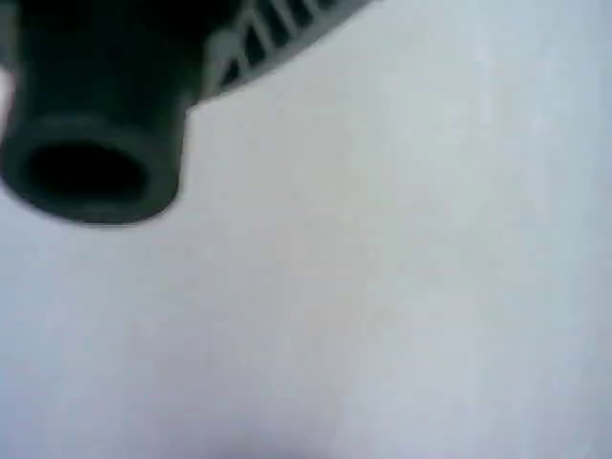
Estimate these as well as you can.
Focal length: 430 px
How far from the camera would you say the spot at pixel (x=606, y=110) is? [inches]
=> 7.4 inches or so.
